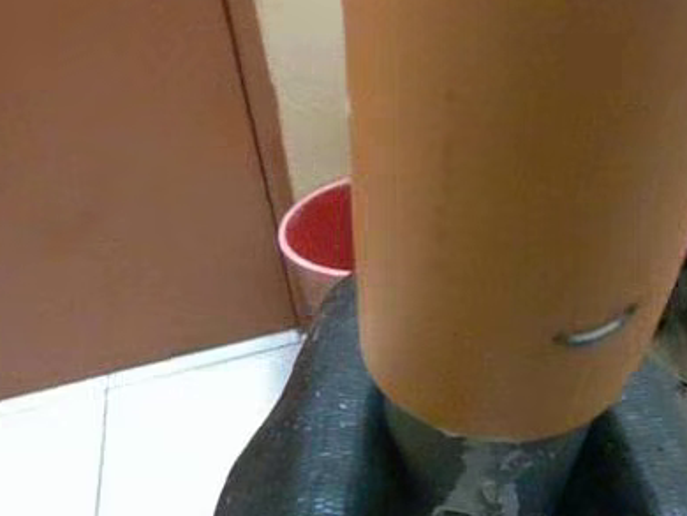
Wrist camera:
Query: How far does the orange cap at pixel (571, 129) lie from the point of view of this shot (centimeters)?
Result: 5.5 cm from the camera.
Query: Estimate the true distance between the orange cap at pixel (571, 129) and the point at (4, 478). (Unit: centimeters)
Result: ~123.7 cm
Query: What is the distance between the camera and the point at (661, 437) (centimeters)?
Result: It's 6.2 cm away.
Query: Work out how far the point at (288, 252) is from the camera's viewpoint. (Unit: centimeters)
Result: It's about 99.6 cm away.
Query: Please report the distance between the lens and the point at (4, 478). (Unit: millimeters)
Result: Close to 1117 mm.
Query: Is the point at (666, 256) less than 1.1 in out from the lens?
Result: No
